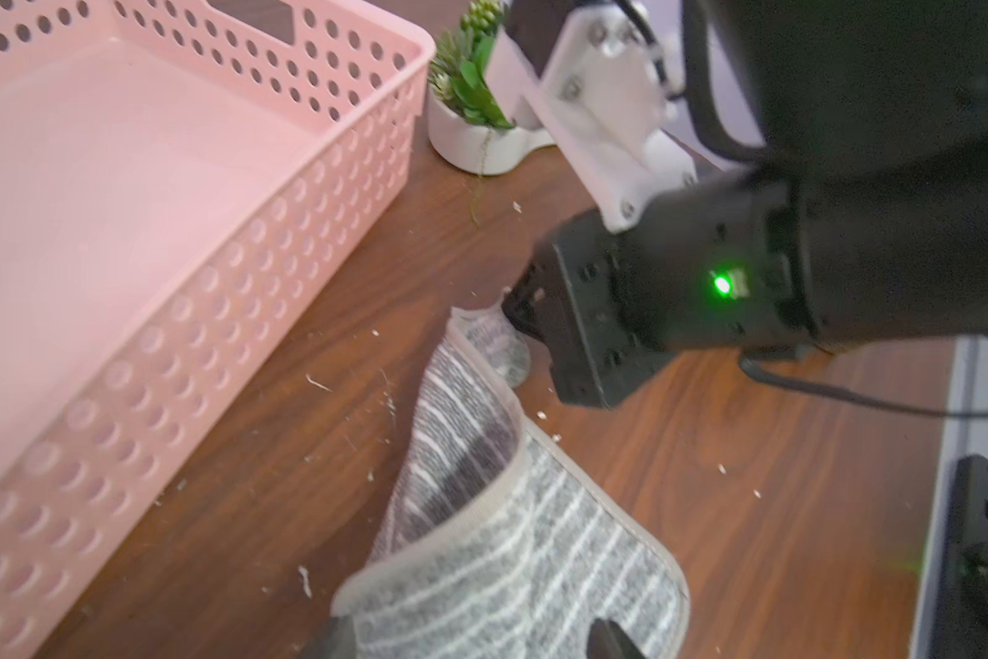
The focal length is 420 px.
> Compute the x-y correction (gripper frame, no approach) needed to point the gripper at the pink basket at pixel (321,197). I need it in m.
0.067 left, 0.067 up
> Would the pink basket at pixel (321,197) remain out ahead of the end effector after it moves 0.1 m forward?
yes
